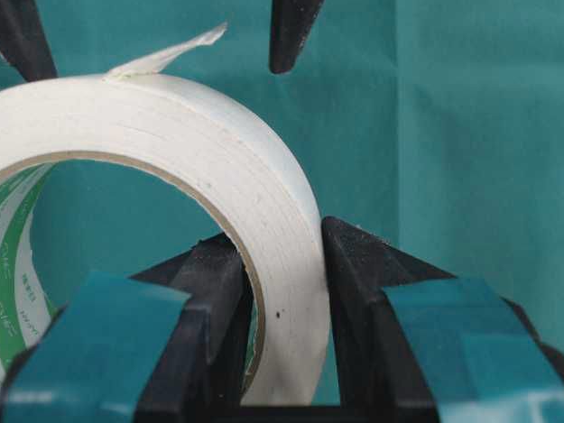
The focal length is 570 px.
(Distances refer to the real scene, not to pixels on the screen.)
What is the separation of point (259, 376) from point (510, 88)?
271 millimetres

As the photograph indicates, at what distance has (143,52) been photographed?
1.090 ft

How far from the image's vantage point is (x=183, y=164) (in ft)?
0.38

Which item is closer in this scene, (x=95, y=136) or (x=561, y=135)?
(x=95, y=136)

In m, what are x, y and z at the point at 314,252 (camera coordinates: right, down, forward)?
(0.007, 0.009, 0.124)

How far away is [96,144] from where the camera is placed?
0.373 ft

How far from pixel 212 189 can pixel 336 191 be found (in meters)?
0.23

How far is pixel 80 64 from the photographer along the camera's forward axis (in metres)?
0.33

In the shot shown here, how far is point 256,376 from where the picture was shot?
0.444 ft

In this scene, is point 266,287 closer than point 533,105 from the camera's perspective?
Yes

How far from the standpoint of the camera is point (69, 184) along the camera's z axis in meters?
0.34

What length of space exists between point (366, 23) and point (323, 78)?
40 millimetres

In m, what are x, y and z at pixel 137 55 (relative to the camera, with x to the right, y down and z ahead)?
(-0.084, -0.091, 0.332)

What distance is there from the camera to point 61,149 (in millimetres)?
114

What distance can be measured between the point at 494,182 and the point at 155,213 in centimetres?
20.2

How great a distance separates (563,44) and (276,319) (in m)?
0.29

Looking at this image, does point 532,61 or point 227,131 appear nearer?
point 227,131

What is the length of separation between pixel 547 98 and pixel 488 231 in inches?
3.36

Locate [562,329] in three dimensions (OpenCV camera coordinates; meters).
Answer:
(0.171, 0.072, 0.352)

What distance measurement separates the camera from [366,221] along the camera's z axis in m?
0.34

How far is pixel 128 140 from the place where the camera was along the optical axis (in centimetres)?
11.3
